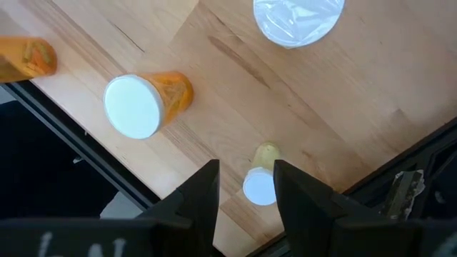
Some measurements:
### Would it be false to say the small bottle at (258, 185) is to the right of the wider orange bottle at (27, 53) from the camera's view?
no

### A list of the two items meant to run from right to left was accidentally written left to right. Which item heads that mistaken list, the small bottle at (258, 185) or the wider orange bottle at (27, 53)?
the wider orange bottle

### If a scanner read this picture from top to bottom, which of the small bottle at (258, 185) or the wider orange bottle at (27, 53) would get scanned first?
the wider orange bottle

